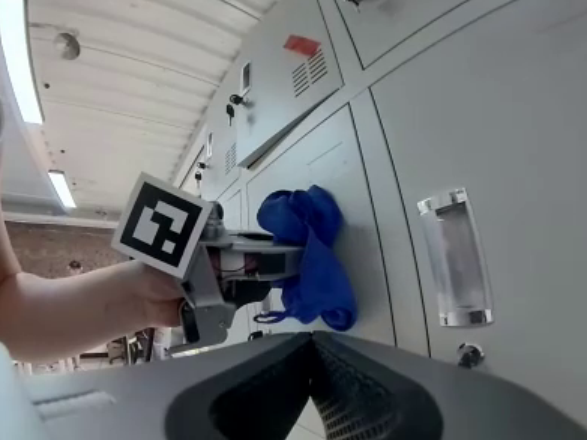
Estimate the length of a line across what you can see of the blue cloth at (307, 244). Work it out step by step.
Physical size ~ 13.5 cm
Endpoints: (306, 323), (308, 189)
Apparent size = sqrt((308 - 306)**2 + (323 - 189)**2) = 134 px
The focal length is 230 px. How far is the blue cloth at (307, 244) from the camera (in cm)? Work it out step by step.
Depth = focal length * physical size / apparent size = 230 * 13.5 / 134 = 23.2 cm
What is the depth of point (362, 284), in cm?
22.2
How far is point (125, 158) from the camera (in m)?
2.475
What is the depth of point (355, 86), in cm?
24.8
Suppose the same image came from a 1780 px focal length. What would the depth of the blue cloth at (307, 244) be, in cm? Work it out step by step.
Depth = focal length * physical size / apparent size = 1780 * 13.5 / 134 = 179.3 cm
